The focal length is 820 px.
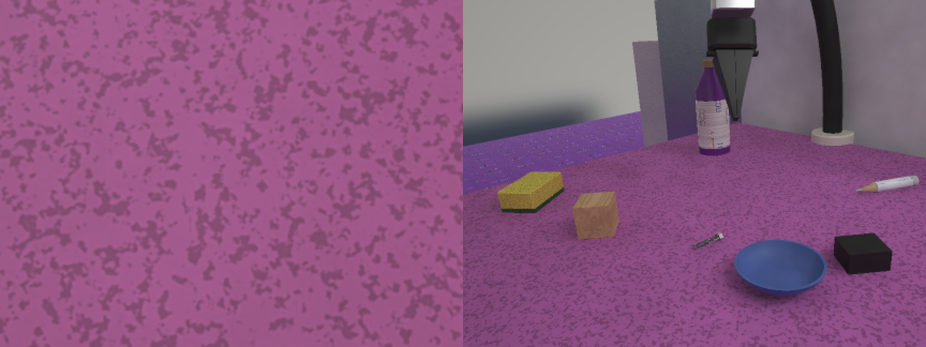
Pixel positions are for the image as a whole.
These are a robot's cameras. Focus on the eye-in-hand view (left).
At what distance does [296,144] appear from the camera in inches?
11.18

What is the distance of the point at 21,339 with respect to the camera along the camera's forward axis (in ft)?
0.870

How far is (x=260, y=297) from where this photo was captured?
26.8cm

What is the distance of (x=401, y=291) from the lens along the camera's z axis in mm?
267

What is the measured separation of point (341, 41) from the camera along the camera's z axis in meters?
0.296

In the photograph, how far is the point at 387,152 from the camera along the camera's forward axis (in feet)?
0.927

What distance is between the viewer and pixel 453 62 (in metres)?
0.293

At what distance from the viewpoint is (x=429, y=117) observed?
286 mm
